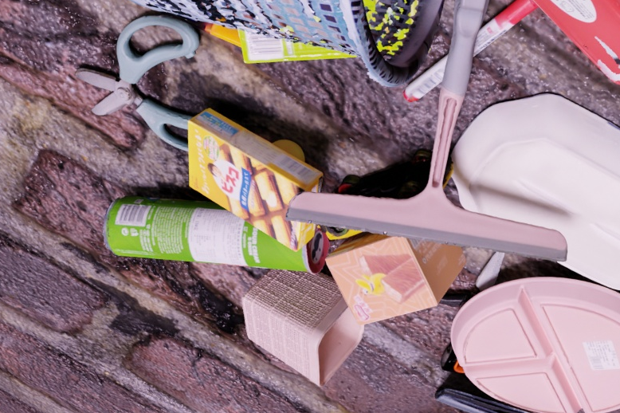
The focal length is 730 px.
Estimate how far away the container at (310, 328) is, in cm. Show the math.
Opposite edges: (254, 284), (352, 351)
Real size ≈ 13.2 cm
Apparent size = √((352 − 254)² + (351 − 284)²) = 119 px
Distance from the camera = focal length × real size ÷ apparent size = 730 × 13.2 ÷ 119 = 81.0 cm
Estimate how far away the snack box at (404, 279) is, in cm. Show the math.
Opposite edges: (336, 284), (464, 252)
Real size ≈ 13.0 cm
Apparent size = √((464 − 336)² + (284 − 252)²) = 132 px
Distance from the camera = focal length × real size ÷ apparent size = 730 × 13.0 ÷ 132 = 71.9 cm
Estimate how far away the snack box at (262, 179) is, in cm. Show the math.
Opposite edges: (188, 148), (317, 227)
Real size ≈ 14.5 cm
Apparent size = √((317 − 188)² + (227 − 148)²) = 151 px
Distance from the camera = focal length × real size ÷ apparent size = 730 × 14.5 ÷ 151 = 70.1 cm
